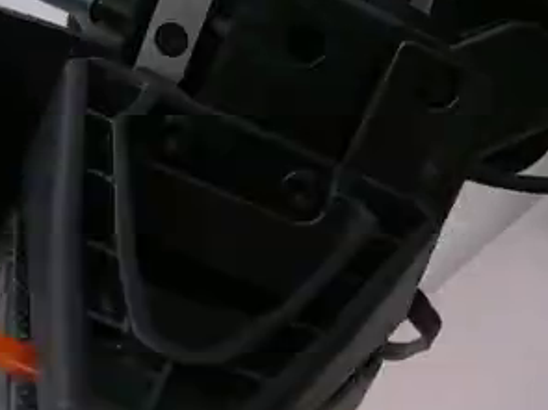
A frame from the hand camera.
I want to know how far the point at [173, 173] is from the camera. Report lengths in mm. Its depth is about 114mm.
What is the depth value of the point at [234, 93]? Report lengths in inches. 5.4in, roughly.
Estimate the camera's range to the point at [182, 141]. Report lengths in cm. Looks like 11.8cm.
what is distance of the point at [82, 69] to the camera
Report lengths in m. Looks like 0.115m.
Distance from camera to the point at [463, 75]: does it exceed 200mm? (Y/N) N
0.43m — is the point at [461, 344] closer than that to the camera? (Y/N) N
